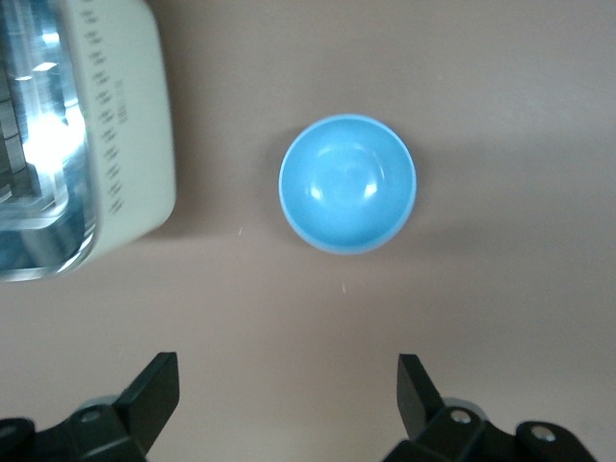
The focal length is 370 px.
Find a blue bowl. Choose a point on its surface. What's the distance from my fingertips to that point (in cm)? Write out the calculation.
Where the fingertips would meet: pixel (287, 376), depth ≈ 16.4 cm
Blue bowl: pixel (347, 185), depth ≈ 40.1 cm
Forward = object depth - fingertip depth = 40.1 - 16.4 = 23.7 cm
Right of the fingertips ≈ 5.0 cm
Down from the fingertips ≈ -11.6 cm
Total distance = √(forward² + right² + down²) = √(23.7² + 5.0² + (-11.6)²) = 26.9 cm
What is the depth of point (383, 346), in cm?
45.9
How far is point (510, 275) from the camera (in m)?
0.436
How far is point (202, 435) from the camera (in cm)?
49.1
